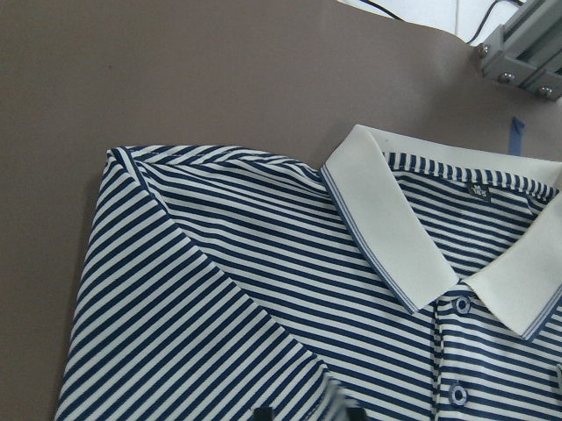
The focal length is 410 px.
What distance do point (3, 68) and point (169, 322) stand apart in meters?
0.177

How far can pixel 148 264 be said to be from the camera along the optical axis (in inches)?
8.20

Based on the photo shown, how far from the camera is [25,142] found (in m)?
0.224

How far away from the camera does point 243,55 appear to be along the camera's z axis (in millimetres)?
274

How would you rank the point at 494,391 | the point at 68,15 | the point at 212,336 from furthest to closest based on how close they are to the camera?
the point at 68,15 → the point at 494,391 → the point at 212,336

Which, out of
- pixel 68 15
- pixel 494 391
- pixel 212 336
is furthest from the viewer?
pixel 68 15

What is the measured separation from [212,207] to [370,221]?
0.092m

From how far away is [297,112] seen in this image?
0.269 m

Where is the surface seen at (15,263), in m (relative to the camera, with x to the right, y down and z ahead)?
(-0.133, 0.025, 0.204)

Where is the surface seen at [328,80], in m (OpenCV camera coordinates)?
(0.033, -0.092, 0.283)

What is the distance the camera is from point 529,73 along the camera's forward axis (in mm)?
295

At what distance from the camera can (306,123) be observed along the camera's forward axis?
0.268 metres

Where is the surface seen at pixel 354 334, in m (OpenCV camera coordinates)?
(0.040, 0.067, 0.223)

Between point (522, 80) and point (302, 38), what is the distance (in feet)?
0.549

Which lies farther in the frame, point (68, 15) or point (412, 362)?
point (68, 15)

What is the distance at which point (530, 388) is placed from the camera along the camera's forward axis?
235 mm

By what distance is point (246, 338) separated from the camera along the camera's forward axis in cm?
20.9

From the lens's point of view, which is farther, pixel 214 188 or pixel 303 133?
pixel 303 133

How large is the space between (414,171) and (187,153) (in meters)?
0.140

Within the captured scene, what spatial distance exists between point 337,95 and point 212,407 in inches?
8.13

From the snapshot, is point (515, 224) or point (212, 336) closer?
point (212, 336)

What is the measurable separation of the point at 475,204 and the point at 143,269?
0.209 meters

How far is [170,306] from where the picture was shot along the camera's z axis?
0.207m
